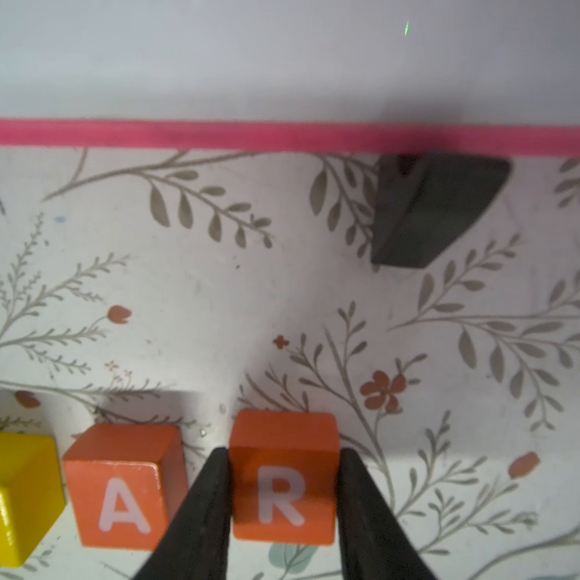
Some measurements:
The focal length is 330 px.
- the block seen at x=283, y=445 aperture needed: 2.7 centimetres
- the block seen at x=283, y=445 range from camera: 8.5 centimetres
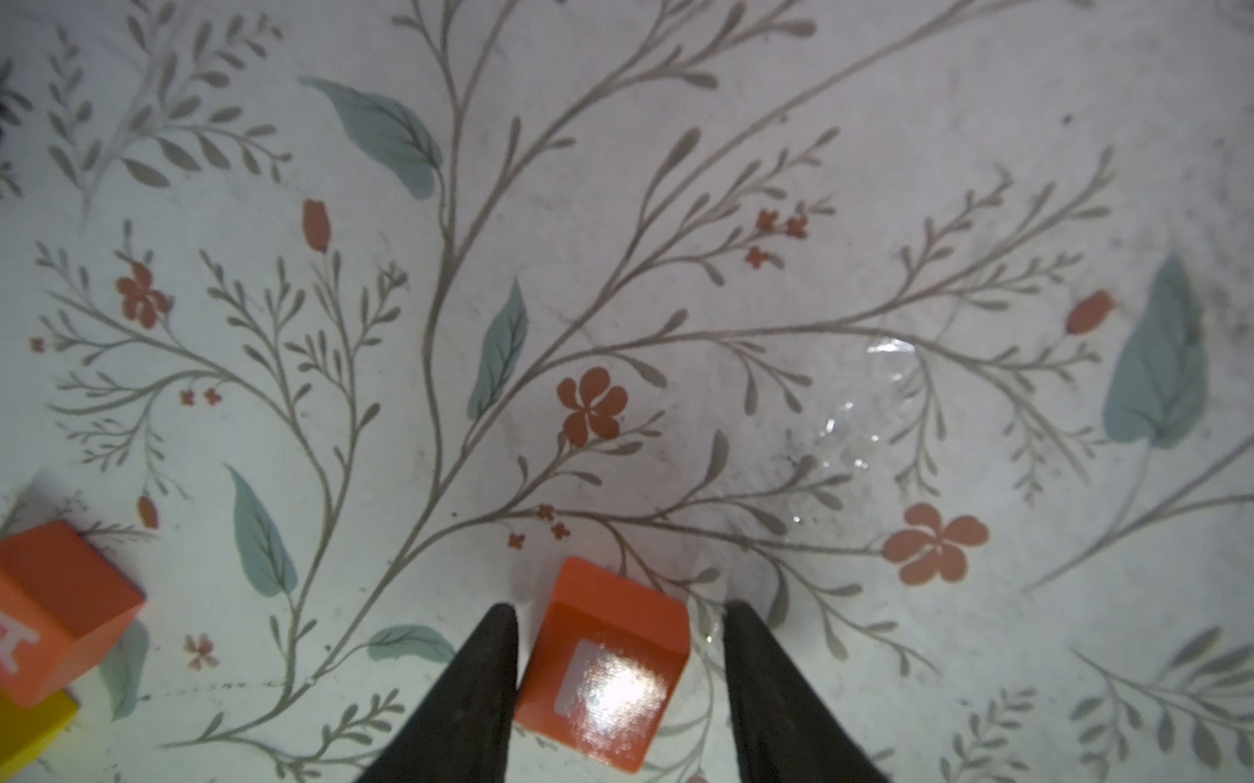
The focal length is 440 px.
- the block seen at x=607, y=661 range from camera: 9.0 centimetres
